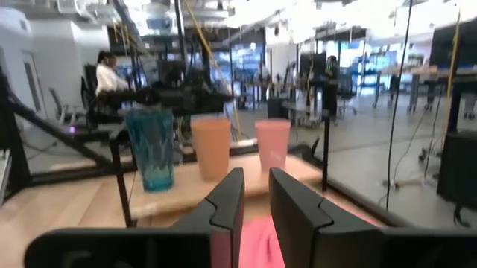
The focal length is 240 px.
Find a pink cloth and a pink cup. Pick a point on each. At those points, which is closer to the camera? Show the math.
Pink cloth: at (261, 253), depth ≈ 33.9 cm
Pink cup: at (272, 129), depth ≈ 53.1 cm
Compare the depths: 33.9 < 53.1
Closer: pink cloth
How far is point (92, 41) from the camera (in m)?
4.675
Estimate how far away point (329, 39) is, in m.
5.026
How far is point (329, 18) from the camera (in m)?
4.937
